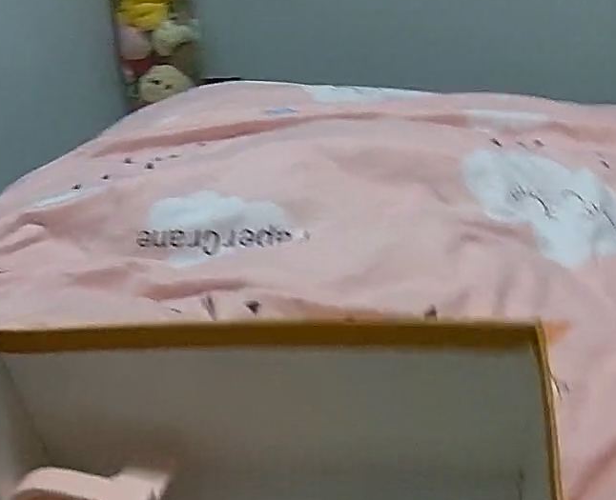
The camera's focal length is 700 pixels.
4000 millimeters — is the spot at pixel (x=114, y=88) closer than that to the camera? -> Yep.
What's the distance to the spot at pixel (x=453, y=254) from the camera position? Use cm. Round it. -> 63 centimeters.
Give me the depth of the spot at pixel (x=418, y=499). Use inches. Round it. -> 15 inches.
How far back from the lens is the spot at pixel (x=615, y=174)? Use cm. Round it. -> 81 centimeters.
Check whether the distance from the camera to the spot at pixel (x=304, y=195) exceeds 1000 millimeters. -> Nope.
